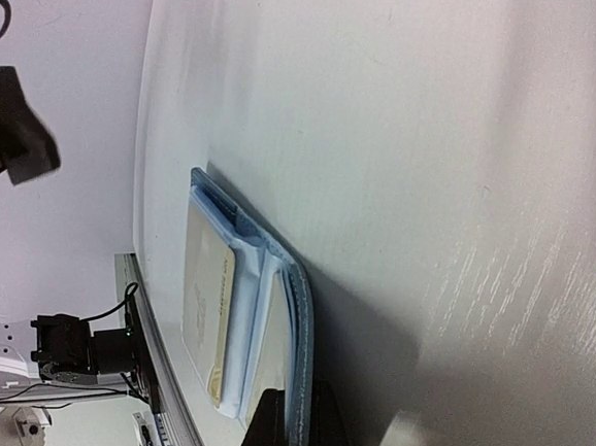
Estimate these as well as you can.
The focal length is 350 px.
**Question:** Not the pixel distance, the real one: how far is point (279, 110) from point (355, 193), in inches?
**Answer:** approx. 1.8 inches

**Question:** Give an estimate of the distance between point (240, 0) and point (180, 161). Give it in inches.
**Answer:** approx. 4.9 inches

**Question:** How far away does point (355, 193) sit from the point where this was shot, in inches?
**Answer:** approx. 3.3 inches

